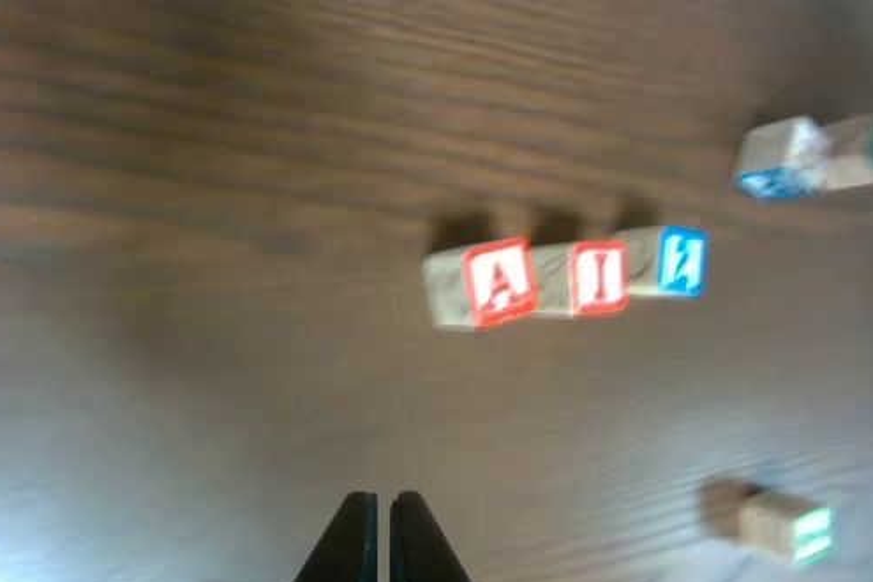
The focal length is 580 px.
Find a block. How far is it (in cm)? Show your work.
Position in the image: (785, 150)
Edges: (782, 122), (782, 198)
Size in pixels = 198 − 122 = 76 px
Physical size ≈ 4.2 cm
Distance = focal length × physical size ÷ size in pixels = 580 × 4.2 ÷ 76 = 32.1 cm
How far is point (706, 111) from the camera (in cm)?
31.3
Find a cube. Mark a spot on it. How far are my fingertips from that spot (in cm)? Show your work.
Where the fingertips would meet: pixel (375, 521), depth ≈ 9.5 cm
Cube: pixel (667, 249), depth ≈ 25.8 cm
Ahead = object depth − fingertip depth = 25.8 − 9.5 = 16.3 cm
Right of the fingertips ≈ 13.1 cm
Down from the fingertips ≈ -6.5 cm
Distance = √(ahead² + right² + down²) = √(16.3² + 13.1² + (-6.5)²) = 21.9 cm
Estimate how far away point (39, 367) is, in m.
0.181
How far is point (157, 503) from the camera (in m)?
0.197
